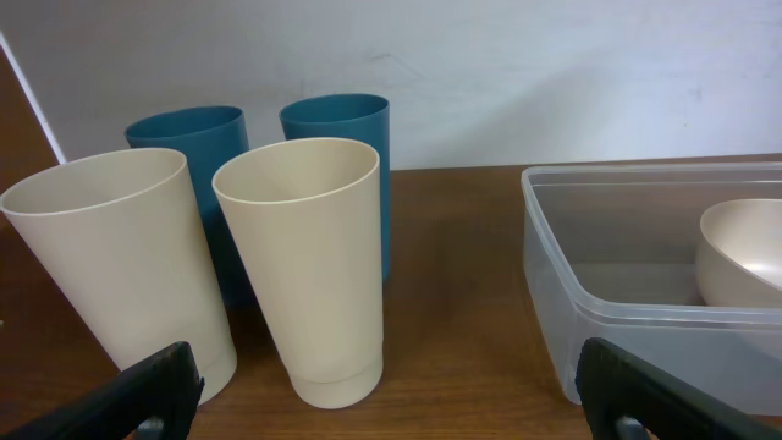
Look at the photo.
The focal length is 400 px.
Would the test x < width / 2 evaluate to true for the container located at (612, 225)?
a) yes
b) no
b
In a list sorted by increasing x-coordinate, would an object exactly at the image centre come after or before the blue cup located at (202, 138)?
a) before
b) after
b
